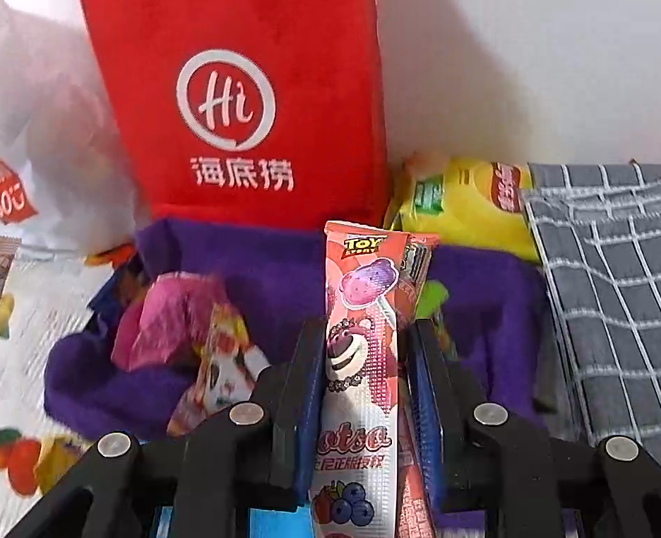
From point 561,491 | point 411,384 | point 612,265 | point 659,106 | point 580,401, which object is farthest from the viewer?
point 659,106

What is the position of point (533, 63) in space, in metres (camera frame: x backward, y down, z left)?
(-0.338, -0.186, -0.186)

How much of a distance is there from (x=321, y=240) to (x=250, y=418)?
288mm

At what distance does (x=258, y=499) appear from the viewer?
70mm

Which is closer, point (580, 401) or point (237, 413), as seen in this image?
point (237, 413)

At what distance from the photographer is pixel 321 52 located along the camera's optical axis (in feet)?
0.842

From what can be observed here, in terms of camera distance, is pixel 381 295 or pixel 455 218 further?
pixel 455 218

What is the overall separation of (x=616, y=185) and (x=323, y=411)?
362mm

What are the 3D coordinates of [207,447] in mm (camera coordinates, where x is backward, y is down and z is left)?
(-71, 32, 22)

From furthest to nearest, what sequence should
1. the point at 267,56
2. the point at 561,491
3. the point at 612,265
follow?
the point at 612,265, the point at 267,56, the point at 561,491

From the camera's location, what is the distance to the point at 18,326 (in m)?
0.363

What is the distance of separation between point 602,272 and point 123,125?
0.418 meters

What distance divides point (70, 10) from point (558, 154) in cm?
55.7

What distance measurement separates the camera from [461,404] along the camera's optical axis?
0.268 feet

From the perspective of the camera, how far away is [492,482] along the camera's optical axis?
65 millimetres

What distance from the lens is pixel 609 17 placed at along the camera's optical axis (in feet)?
0.934

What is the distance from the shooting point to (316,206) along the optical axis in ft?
1.154

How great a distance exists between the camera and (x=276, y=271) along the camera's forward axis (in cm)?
37.9

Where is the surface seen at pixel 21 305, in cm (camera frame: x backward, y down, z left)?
(-38.3, 4.9, 33.3)

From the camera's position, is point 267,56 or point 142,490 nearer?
point 142,490

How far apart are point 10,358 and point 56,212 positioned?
152mm

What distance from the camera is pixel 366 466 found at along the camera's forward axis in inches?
3.47

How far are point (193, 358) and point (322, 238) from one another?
143 mm
